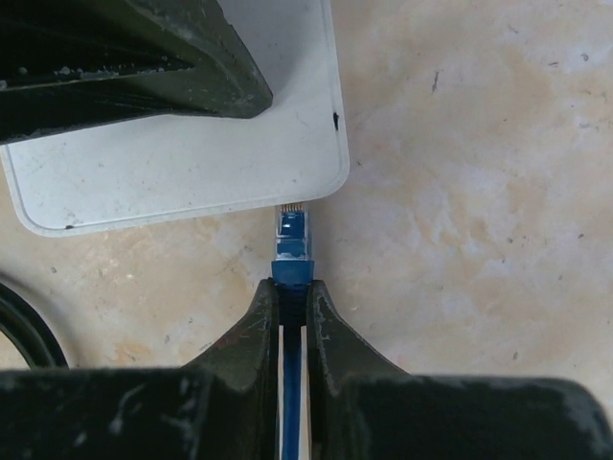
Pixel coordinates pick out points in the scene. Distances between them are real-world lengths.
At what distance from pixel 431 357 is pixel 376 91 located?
0.10 meters

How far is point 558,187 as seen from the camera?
15.6 cm

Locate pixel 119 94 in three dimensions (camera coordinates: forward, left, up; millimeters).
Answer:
(97, 44, 32)

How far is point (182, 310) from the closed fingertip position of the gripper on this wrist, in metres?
0.04

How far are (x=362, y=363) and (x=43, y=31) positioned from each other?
0.08m

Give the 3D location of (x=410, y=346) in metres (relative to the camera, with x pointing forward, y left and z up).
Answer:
(0.163, -0.041, -0.046)

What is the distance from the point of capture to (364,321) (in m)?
0.16

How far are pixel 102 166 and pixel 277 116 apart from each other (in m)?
0.06

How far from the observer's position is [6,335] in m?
0.15

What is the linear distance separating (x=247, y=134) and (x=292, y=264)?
0.144 ft

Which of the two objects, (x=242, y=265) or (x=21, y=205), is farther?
(x=242, y=265)

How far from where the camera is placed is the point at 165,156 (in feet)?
0.41

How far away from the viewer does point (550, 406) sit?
0.106 feet

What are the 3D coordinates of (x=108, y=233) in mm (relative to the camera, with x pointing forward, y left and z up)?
(149, 71, -1)

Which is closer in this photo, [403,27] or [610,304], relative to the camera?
[403,27]

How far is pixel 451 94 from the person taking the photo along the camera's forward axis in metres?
0.15

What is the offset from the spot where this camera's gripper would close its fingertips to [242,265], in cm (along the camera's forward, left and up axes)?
(0.5, 2.0, 0.8)

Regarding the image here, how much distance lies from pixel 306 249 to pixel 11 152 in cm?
9.3

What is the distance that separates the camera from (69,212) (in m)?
0.13

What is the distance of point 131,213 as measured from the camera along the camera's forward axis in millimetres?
128

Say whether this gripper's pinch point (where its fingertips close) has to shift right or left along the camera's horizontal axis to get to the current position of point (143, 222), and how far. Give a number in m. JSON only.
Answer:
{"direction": "left", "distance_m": 0.048}

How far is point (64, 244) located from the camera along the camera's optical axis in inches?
5.86

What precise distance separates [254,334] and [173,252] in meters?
0.07

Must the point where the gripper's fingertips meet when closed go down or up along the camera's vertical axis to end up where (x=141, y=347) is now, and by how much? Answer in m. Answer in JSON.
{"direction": "down", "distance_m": 0.023}
